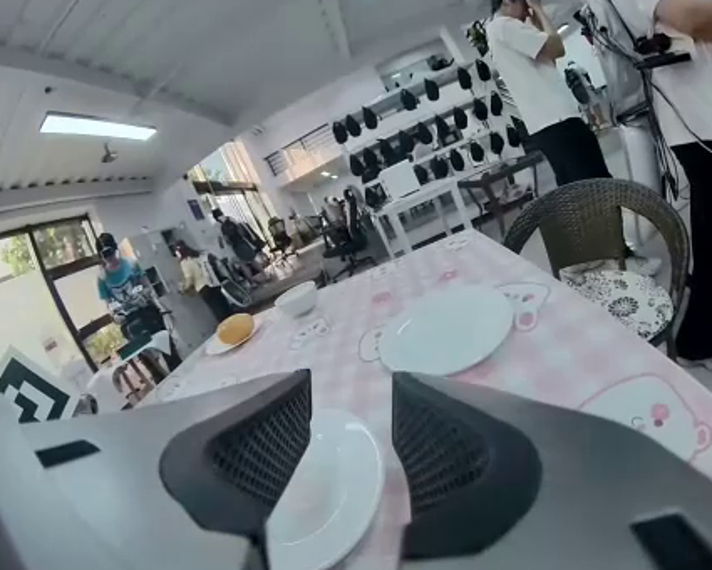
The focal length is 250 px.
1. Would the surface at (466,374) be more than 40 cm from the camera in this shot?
no
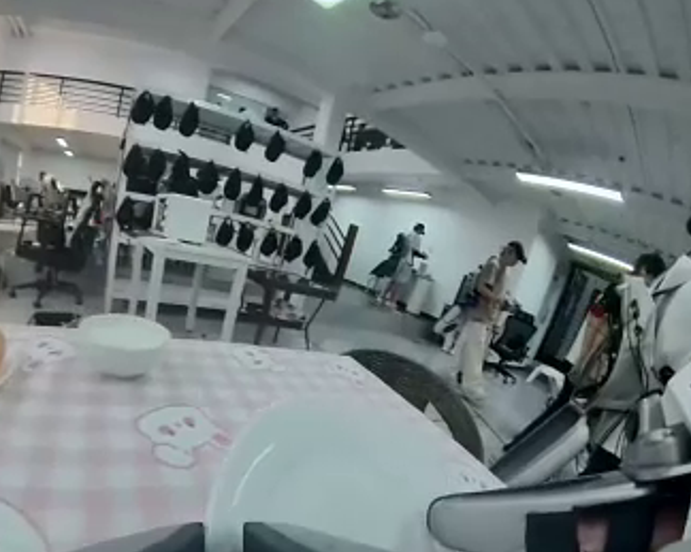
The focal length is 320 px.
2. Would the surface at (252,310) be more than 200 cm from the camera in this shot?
yes
